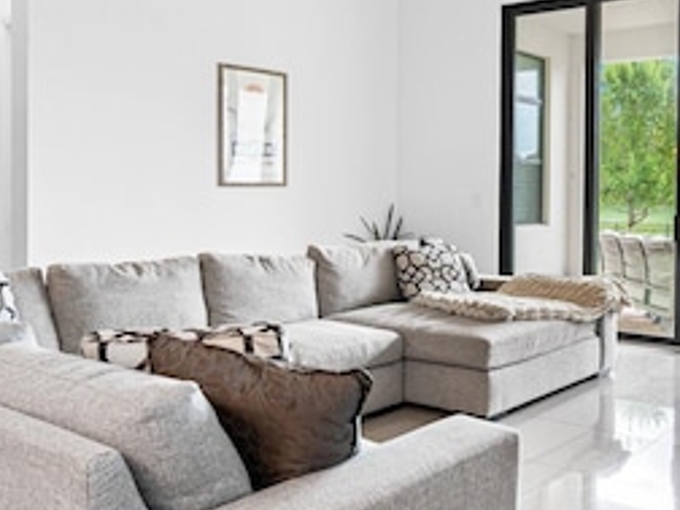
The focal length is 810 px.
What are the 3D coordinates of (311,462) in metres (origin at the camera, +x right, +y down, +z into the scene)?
(-0.04, 0.42, 1.75)

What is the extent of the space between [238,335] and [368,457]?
53 cm

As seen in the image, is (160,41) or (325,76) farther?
(325,76)

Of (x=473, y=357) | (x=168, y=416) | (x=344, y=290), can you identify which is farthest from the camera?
(x=344, y=290)

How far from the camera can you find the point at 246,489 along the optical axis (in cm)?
170

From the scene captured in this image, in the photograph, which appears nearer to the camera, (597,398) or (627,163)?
(597,398)

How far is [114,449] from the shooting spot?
1.54 meters

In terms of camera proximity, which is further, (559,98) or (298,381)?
(559,98)

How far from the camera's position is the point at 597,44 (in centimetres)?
608

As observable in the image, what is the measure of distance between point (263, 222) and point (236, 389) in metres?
4.75

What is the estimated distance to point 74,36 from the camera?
17.5 feet

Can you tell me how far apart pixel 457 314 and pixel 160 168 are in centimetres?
240

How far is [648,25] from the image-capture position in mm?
5773

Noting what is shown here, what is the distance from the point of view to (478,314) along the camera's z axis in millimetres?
4466

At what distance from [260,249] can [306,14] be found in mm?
1950

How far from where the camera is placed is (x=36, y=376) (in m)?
1.85

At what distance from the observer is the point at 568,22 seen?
20.6 feet

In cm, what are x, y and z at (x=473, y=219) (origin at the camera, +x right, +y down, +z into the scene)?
(117, -31, 691)

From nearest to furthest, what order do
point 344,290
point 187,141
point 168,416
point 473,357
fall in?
1. point 168,416
2. point 473,357
3. point 344,290
4. point 187,141

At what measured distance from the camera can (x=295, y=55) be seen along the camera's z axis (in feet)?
21.8

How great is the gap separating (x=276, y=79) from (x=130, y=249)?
69.4 inches

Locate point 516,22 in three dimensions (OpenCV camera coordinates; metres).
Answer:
(1.49, -1.96, 6.58)

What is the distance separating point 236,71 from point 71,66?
1250 mm
